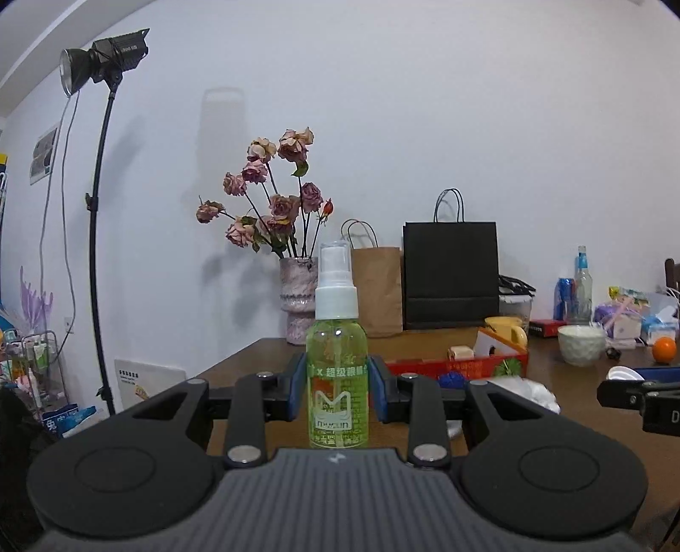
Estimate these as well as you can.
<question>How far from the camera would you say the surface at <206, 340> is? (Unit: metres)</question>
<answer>1.042</answer>
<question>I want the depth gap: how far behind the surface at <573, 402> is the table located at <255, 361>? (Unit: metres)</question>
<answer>0.339</answer>
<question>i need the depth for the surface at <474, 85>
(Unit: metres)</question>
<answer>0.838</answer>
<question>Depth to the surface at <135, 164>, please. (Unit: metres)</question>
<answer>1.061</answer>
